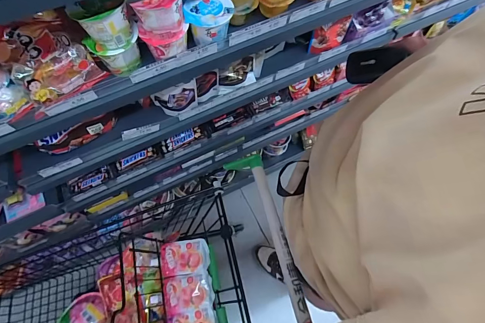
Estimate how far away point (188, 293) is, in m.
0.712
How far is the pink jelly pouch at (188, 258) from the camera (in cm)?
77.5
